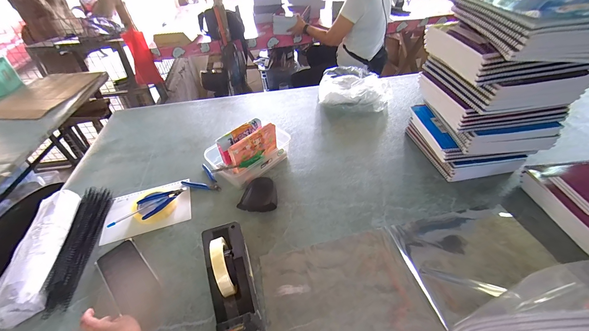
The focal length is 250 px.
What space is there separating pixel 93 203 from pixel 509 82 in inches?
39.45

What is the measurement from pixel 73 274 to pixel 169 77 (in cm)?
212.6

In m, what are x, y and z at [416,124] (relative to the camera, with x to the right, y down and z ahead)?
(0.378, -0.128, 0.774)

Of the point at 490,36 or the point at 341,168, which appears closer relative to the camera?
the point at 490,36

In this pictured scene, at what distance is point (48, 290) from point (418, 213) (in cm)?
82.0

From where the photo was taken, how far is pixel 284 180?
72.1cm

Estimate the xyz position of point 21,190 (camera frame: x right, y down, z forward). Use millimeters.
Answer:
(-1421, 132, 1296)

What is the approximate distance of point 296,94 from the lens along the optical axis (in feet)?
3.579

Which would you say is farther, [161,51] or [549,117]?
[161,51]

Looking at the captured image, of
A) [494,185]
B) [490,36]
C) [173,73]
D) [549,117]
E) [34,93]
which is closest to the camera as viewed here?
[490,36]

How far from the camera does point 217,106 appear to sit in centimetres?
106.4

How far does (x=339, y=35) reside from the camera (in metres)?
1.552

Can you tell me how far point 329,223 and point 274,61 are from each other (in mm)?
1985

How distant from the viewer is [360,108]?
966 millimetres

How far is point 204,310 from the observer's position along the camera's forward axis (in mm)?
490

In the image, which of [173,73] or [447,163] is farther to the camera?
[173,73]

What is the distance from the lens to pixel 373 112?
0.969 m

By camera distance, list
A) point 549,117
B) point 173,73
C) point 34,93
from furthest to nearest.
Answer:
point 173,73 > point 34,93 > point 549,117

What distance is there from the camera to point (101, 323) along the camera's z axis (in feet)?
1.343

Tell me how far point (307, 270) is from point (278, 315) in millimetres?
100

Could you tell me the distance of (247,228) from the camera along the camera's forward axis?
60.8cm

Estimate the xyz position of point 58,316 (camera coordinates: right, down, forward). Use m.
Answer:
(-0.464, 0.298, 0.491)

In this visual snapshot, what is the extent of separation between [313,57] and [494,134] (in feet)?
5.304
